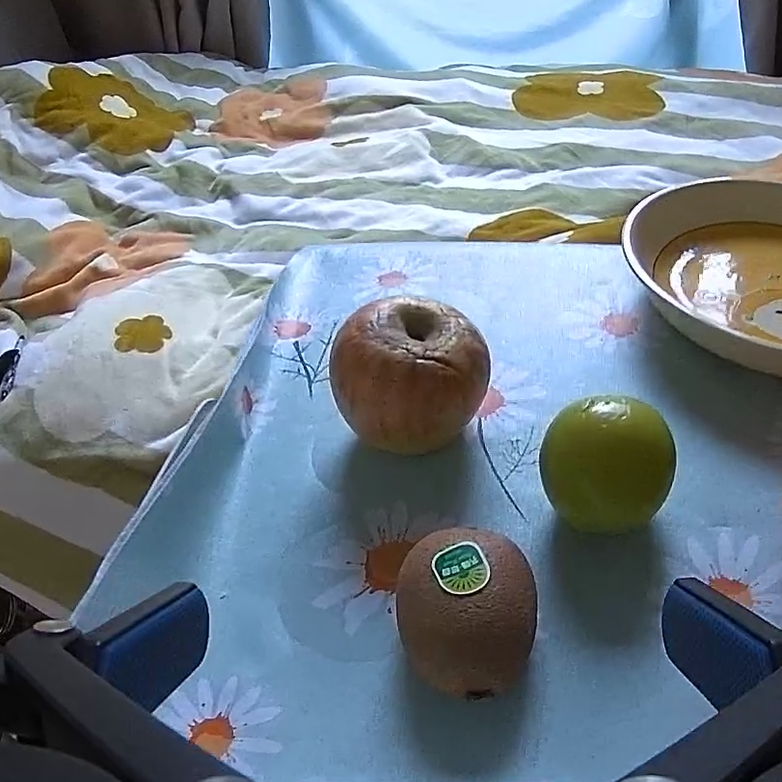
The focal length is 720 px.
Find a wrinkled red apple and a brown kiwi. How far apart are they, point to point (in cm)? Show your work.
Wrinkled red apple: at (408, 360), depth ≈ 29.4 cm
Brown kiwi: at (467, 611), depth ≈ 23.2 cm
Offset in the image plane ≈ 9.1 cm
Depth offset = 29.4 - 23.2 = 6.2 cm
Straight-line distance = √(offset in the image plane² + depth offset²) = √(9.1² + 6.2²) = 11.0 cm
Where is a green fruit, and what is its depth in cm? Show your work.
Position in the image: (606, 455)
Opposite edges: (608, 395), (608, 532)
Size in the image = 532 - 395 = 137 px
True size ≈ 5.3 cm
Depth = focal length × true size / size in the image = 720 × 5.3 / 137 = 27.9 cm
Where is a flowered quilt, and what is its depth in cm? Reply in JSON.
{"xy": [102, 220], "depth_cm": 100.9}
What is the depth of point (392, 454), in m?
0.336
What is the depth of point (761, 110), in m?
1.065
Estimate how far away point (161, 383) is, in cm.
70.1
